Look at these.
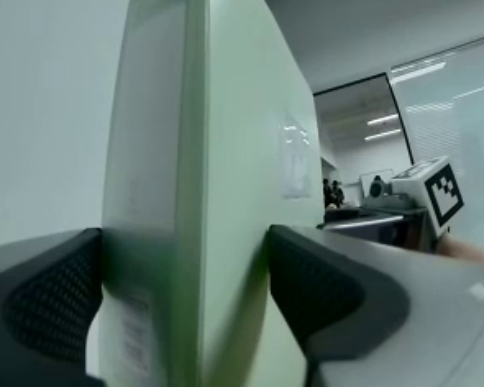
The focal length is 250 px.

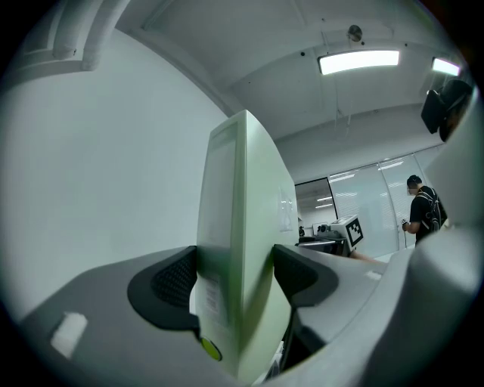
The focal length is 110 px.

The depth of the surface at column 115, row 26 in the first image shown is 50.5 cm.
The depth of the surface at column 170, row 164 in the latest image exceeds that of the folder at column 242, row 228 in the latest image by 36.8 cm.
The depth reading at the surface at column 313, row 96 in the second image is 141.3 cm.
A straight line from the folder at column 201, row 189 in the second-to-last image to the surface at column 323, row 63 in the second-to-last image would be 251.3 cm long.
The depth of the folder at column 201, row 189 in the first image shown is 7.3 cm.
